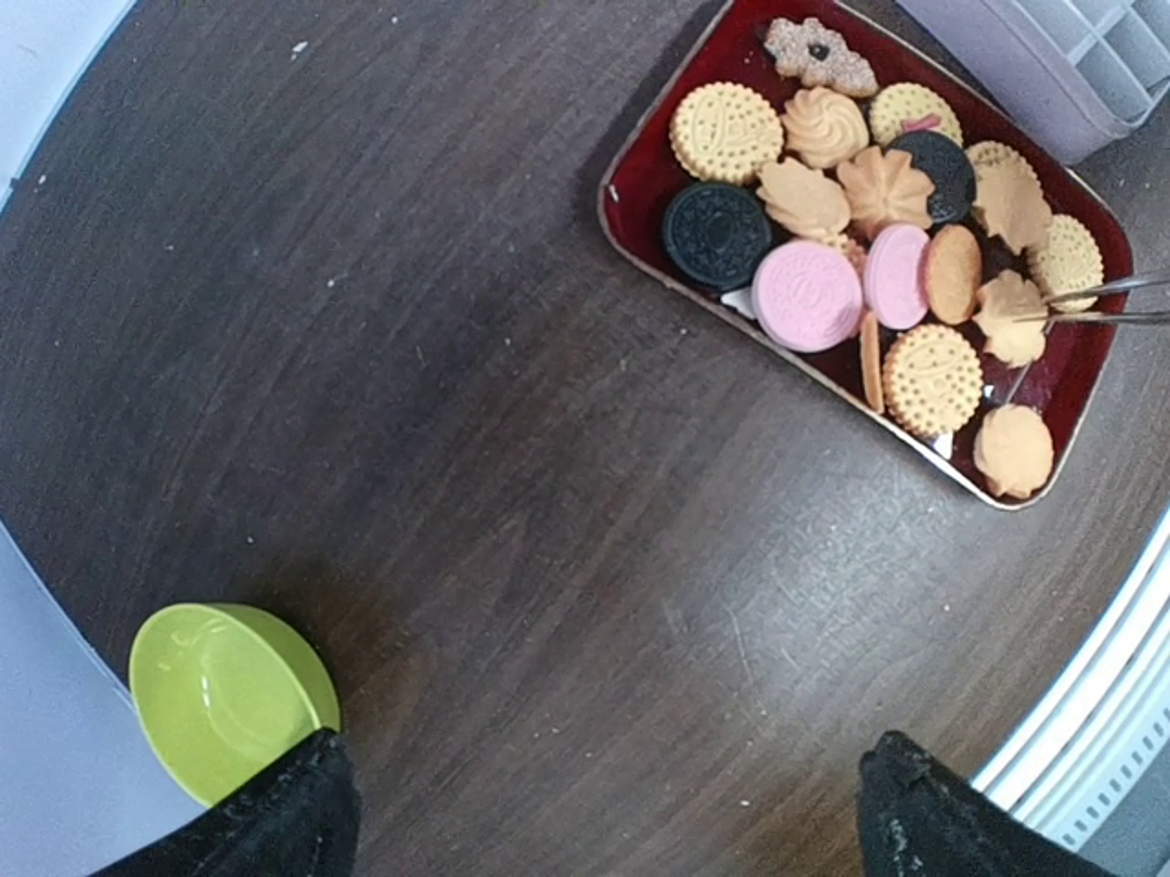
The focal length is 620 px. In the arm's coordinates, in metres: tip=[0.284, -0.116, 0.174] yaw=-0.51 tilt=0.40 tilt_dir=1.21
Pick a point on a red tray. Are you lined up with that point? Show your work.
Red tray: at (644, 178)
Where the gripper would land: (632, 569)
Offset right in the picture ~ 0.005 m
Offset up in the picture ~ 0.165 m
Picture right, in the arm's axes = (cos(yaw), sin(yaw)) = (cos(-0.51), sin(-0.51)) = (0.873, -0.488)
Picture up, in the arm's axes = (-sin(yaw), cos(yaw)) = (0.488, 0.873)
Move = offset right * picture right + offset up * picture up = 0.005 * (0.873, -0.488) + 0.165 * (0.488, 0.873) = (0.085, 0.142) m
Target = tip + move = (0.284, -0.116) + (0.085, 0.142) = (0.369, 0.026) m
Length of the move = sqrt(0.085**2 + 0.142**2) = 0.165 m
Lined up (within 0.02 m)? 0.165 >= 0.02, so no
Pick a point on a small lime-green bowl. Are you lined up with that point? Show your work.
Small lime-green bowl: at (229, 686)
Where the gripper would land: (632, 569)
Offset right in the picture ~ -0.201 m
Offset up in the picture ~ -0.069 m
Picture right, in the arm's axes = (cos(yaw), sin(yaw)) = (cos(-0.51), sin(-0.51)) = (0.873, -0.488)
Picture up, in the arm's axes = (-sin(yaw), cos(yaw)) = (0.488, 0.873)
Move = offset right * picture right + offset up * picture up = -0.201 * (0.873, -0.488) + (-0.069) * (0.488, 0.873) = (-0.209, 0.038) m
Target = tip + move = (0.284, -0.116) + (-0.209, 0.038) = (0.075, -0.078) m
Length of the move = sqrt((-0.209)**2 + 0.038**2) = 0.212 m
Lined up (within 0.02 m)? 0.212 >= 0.02, so no
